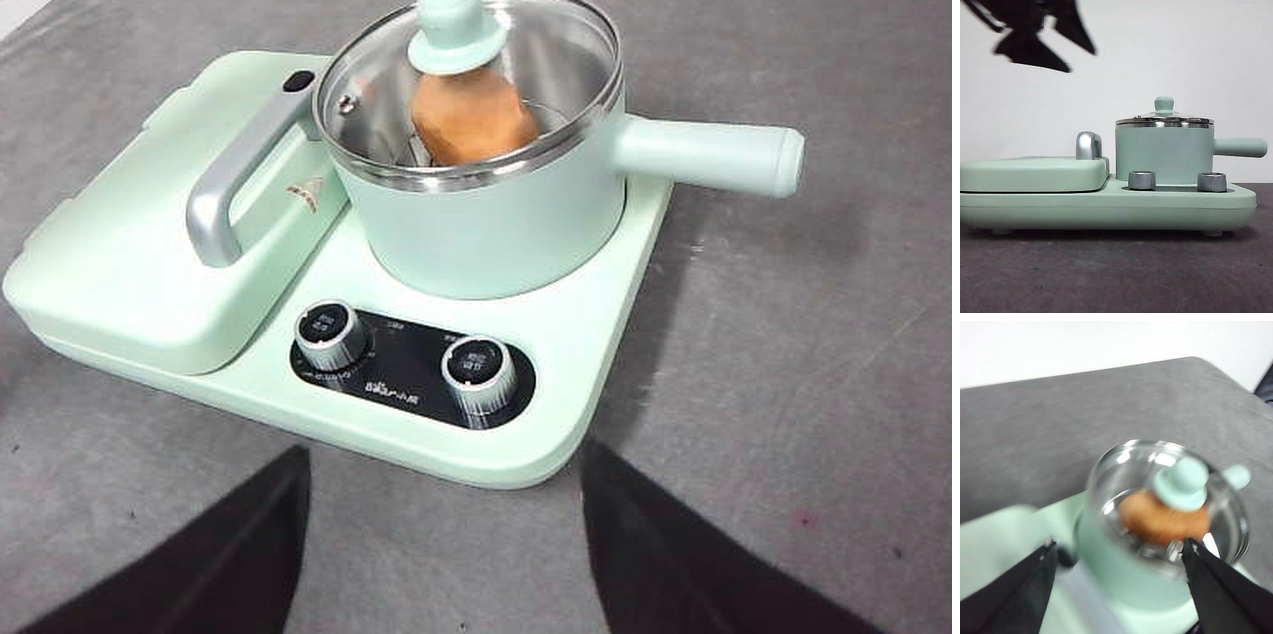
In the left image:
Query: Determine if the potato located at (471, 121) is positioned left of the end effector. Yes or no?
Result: No
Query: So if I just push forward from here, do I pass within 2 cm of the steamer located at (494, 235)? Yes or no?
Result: No
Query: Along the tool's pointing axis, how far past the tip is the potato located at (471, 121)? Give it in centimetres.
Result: 26.6 cm forward.
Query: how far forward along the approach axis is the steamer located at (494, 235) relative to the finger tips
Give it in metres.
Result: About 0.235 m.
